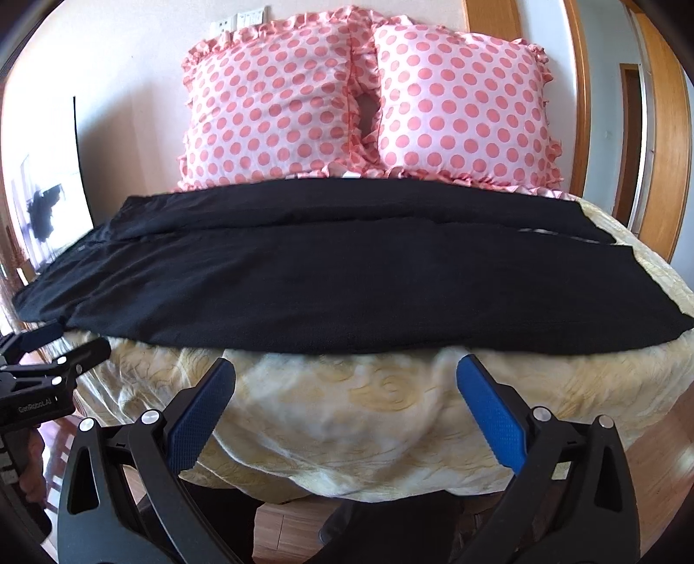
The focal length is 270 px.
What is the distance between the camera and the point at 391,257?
196 mm

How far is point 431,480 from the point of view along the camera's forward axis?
10.6cm

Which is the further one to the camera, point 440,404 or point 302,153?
point 302,153

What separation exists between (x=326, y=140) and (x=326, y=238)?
0.341 meters

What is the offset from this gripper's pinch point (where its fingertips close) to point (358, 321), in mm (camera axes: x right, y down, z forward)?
(5, -16, 8)

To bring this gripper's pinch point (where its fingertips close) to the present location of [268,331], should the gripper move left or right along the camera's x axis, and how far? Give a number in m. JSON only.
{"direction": "left", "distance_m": 0.042}

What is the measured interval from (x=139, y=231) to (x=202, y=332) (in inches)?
10.91

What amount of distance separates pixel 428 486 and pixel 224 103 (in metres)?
0.693

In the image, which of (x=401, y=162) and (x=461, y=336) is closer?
(x=461, y=336)

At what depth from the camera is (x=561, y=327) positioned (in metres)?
0.120

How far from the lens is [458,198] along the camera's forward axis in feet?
1.001

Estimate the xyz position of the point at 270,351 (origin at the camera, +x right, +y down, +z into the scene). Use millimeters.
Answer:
(-38, 34, 127)

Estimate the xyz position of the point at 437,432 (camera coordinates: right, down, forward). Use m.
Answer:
(0.039, 0.065, 0.098)

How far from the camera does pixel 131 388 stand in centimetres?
12.1

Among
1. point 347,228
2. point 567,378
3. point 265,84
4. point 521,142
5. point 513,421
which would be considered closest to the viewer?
point 513,421

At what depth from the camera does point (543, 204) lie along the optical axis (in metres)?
0.319

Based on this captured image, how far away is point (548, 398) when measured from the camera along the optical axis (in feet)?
0.308

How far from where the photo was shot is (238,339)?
0.428 feet

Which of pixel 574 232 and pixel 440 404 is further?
pixel 574 232

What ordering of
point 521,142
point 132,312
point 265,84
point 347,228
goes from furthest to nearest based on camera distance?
point 265,84 → point 521,142 → point 347,228 → point 132,312

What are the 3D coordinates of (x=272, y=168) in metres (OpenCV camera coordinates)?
(-0.151, -0.231, 0.493)

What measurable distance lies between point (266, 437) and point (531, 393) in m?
0.129

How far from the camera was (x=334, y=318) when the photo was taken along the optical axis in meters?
0.142

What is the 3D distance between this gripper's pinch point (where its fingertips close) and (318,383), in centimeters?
2.1

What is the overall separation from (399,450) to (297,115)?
55.6cm

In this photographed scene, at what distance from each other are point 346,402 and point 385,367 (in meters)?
0.027

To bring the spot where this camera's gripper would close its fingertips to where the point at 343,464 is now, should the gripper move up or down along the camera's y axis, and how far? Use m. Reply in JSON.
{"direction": "down", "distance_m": 0.051}
